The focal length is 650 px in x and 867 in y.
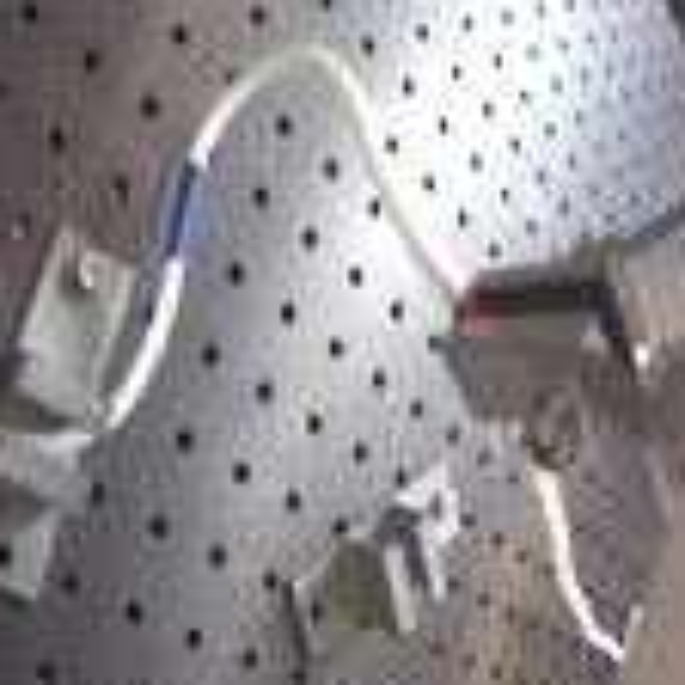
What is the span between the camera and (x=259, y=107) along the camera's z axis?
0.807 ft

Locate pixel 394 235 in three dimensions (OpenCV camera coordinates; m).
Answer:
(0.023, -0.036, 0.286)

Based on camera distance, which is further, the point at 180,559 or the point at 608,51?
the point at 608,51

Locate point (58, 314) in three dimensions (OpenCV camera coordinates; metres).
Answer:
(-0.093, -0.007, 0.197)

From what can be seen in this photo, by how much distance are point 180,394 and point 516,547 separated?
0.202 m

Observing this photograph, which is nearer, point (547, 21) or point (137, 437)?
point (137, 437)

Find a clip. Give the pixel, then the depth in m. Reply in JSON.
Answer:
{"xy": [70, 333], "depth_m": 0.200}

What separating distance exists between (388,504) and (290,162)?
0.386ft

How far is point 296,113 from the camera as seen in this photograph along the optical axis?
0.839 feet

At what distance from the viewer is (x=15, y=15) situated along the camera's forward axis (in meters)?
0.189

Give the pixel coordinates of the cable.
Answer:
[351,100]

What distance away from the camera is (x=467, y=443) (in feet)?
1.031

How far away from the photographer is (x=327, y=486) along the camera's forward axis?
0.867 ft

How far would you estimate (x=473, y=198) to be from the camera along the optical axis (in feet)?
1.037

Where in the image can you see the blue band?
(186,211)

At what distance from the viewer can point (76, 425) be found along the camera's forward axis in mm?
181

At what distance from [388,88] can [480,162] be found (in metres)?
0.064

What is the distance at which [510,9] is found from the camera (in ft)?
1.109

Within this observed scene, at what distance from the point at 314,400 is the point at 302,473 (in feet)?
0.075

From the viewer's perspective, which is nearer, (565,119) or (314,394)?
(314,394)
